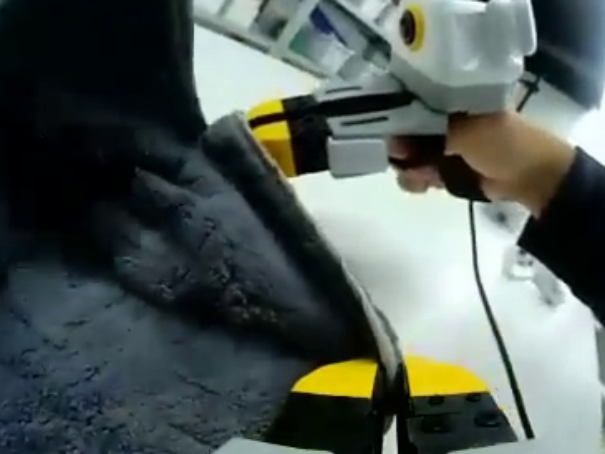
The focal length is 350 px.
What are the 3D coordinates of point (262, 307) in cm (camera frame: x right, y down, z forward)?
(-1.6, 3.1, 13.4)

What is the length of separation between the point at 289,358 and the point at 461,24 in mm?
183

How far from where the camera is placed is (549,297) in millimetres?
433

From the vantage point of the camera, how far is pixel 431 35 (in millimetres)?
162

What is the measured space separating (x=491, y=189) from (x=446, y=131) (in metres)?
0.070

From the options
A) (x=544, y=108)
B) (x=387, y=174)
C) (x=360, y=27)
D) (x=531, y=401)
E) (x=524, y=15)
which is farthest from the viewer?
(x=544, y=108)

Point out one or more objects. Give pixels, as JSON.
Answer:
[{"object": "black cable", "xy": [503, 357]}]

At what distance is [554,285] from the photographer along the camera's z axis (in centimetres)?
42.9

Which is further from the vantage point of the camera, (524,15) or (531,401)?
(531,401)

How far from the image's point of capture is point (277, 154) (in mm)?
196

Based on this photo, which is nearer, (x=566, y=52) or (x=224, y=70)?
(x=224, y=70)

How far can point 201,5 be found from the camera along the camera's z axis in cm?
198.1

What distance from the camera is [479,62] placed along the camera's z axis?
0.524 ft

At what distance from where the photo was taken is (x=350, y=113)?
8.42 inches

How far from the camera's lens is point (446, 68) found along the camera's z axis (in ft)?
0.540

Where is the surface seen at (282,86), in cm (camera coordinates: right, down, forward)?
(-5.4, -30.5, 73.4)

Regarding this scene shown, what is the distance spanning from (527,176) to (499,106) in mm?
56

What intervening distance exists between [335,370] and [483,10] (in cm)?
18.7
